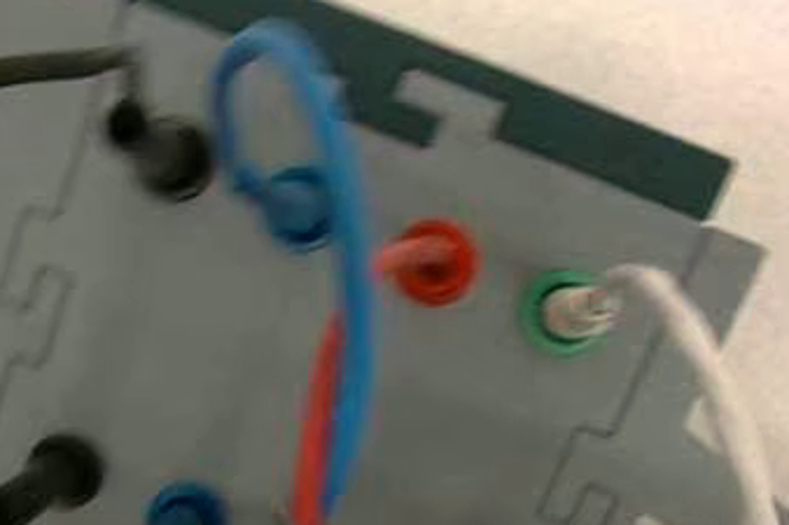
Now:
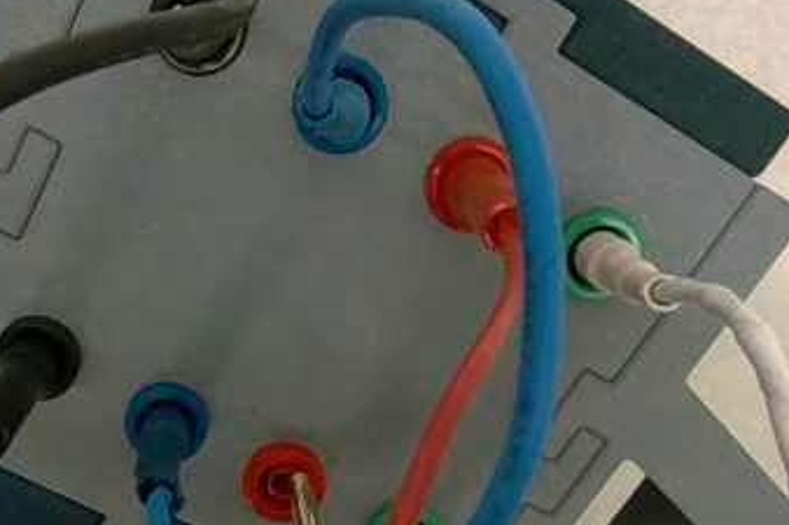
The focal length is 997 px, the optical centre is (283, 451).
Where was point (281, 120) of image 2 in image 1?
[256, 230]
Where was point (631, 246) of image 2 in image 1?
[590, 294]
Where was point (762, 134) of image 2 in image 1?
[702, 181]
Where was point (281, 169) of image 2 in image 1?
[261, 274]
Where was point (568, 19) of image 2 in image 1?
[496, 108]
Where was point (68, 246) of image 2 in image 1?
[85, 367]
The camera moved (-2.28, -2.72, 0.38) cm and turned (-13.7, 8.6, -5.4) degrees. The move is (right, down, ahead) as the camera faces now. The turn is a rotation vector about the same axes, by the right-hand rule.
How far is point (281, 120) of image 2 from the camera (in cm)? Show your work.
Same point in image 1: (256, 230)
Lens distortion: small
With the camera's turn undone = (256, 230) rotated by (13.7, -8.6, 5.4) degrees = (130, -54)
Parallax in y = -54 - 120 = -174 px
Pixels from centre = -54 - 451 = -505 px
Depth = (focal length × move down - pixels from centre × move ahead) / parallax = (997 × (-2.72) - (-505) × 0.38) / (-174) = (-2711.84 - (-191.9)) / (-174) = -2519.94 / (-174) = 14.5 cm
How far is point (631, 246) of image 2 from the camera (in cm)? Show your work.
Same point in image 1: (590, 294)
Lens distortion: small
With the camera's turn undone = (590, 294) rotated by (13.7, -8.6, 5.4) degrees = (471, 70)
Parallax in y = 70 - 246 = -176 px
Pixels from centre = 70 - 451 = -381 px
Depth = (focal length × move down - pixels from centre × move ahead) / parallax = (997 × (-2.72) - (-381) × 0.38) / (-176) = (-2711.84 - (-144.78)) / (-176) = -2567.06 / (-176) = 14.6 cm
